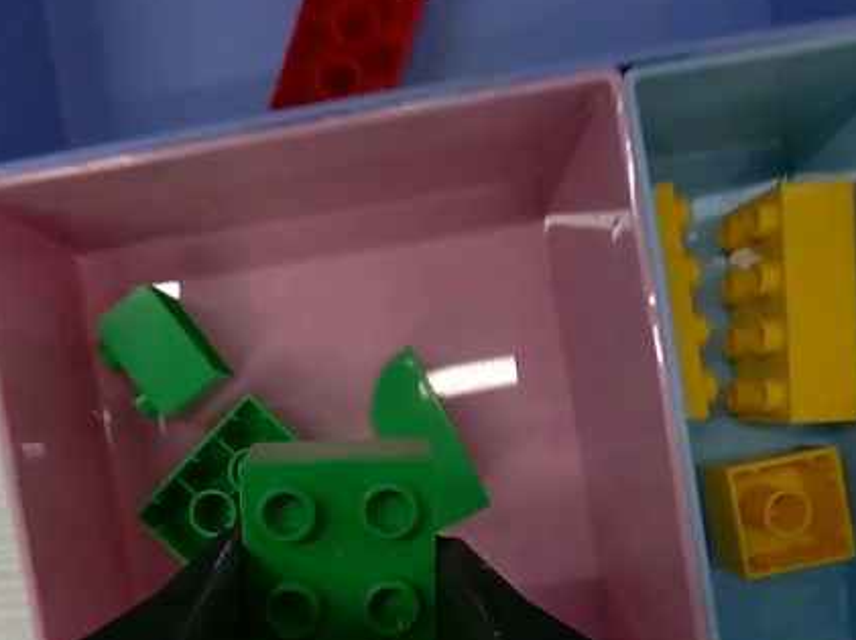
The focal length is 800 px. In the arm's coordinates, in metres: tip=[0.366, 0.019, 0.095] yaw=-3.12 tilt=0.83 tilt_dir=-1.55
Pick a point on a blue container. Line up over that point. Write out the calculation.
Blue container: pixel (84, 55)
Where the gripper would land: (340, 551)
Error right in the image ≈ -0.079 m
Error up in the image ≈ 0.137 m
Image right, in the arm's axes = (cos(yaw), sin(yaw)) = (cos(-3.12), sin(-3.12)) = (-1.000, -0.022)
Image up, in the arm's axes = (-sin(yaw), cos(yaw)) = (0.022, -1.000)
Move = error right · image right + error up · image up = -0.079 · (-1.000, -0.022) + 0.137 · (0.022, -1.000) = (0.082, -0.135) m
New position = tip + move = (0.366, 0.019) + (0.082, -0.135) = (0.448, -0.116) m
Distance to move = √(0.082² + (-0.135)²) = 0.158 m
Lined up already (within 0.02 m)? 0.158 ≥ 0.02, so no
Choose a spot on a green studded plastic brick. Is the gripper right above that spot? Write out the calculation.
Green studded plastic brick: pixel (151, 342)
Where the gripper would land: (340, 551)
Error right in the image ≈ -0.051 m
Error up in the image ≈ 0.045 m
Image right, in the arm's axes = (cos(yaw), sin(yaw)) = (cos(-3.12), sin(-3.12)) = (-1.000, -0.022)
Image up, in the arm's axes = (-sin(yaw), cos(yaw)) = (0.022, -1.000)
Move = error right · image right + error up · image up = -0.051 · (-1.000, -0.022) + 0.045 · (0.022, -1.000) = (0.052, -0.044) m
New position = tip + move = (0.366, 0.019) + (0.052, -0.044) = (0.418, -0.025) m
Distance to move = √(0.052² + (-0.044)²) = 0.068 m
Lined up (within 0.02 m)? 0.068 ≥ 0.02, so no
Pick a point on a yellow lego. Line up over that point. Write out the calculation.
Yellow lego: pixel (791, 342)
Where the gripper would land: (340, 551)
Error right in the image ≈ 0.118 m
Error up in the image ≈ 0.044 m
Image right, in the arm's axes = (cos(yaw), sin(yaw)) = (cos(-3.12), sin(-3.12)) = (-1.000, -0.022)
Image up, in the arm's axes = (-sin(yaw), cos(yaw)) = (0.022, -1.000)
Move = error right · image right + error up · image up = 0.118 · (-1.000, -0.022) + 0.044 · (0.022, -1.000) = (-0.117, -0.047) m
New position = tip + move = (0.366, 0.019) + (-0.117, -0.047) = (0.249, -0.028) m
Distance to move = √((-0.117)² + (-0.047)²) = 0.126 m
Lined up already (within 0.02 m)? 0.126 ≥ 0.02, so no
